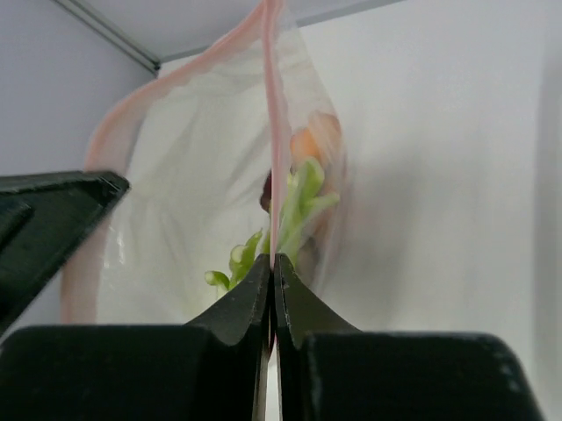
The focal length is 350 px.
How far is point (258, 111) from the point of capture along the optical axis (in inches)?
21.72

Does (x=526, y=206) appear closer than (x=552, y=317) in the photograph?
No

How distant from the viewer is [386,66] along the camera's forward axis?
0.460 meters

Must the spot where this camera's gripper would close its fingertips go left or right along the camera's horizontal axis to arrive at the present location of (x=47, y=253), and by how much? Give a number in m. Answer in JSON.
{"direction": "left", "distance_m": 0.093}

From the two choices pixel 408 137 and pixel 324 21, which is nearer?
pixel 408 137

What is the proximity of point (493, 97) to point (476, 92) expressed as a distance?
0.066 feet

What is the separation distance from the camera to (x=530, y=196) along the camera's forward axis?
1.082 feet

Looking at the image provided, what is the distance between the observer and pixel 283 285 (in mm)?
104

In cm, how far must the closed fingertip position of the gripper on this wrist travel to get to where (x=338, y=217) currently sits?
28.8

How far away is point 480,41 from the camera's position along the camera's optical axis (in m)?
0.400

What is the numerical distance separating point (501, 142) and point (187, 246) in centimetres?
44.1

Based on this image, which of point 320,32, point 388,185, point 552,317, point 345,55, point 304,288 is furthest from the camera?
point 320,32

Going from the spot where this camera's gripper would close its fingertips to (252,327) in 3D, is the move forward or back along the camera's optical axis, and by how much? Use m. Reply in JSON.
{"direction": "back", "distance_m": 0.075}

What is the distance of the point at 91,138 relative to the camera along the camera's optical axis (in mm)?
709

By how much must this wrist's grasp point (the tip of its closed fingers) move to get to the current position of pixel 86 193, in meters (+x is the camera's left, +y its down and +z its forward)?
(0.077, -0.029, -0.007)

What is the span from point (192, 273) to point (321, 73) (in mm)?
361

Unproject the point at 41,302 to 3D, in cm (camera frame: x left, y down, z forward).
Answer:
(47.6, 17.7, 67.6)

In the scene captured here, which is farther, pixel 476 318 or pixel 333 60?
pixel 333 60

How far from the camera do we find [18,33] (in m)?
0.614

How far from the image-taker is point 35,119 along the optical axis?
0.645m

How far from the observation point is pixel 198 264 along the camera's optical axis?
1.728 feet

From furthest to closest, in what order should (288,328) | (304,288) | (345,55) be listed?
(345,55), (304,288), (288,328)

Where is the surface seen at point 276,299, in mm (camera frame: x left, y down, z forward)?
(1, 24, 95)

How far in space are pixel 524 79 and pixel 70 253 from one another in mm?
442

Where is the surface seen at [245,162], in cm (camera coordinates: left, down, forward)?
(5.5, -7.9, 53.7)

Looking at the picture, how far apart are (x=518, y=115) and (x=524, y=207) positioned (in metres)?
0.101

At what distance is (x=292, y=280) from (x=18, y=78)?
2.458 feet
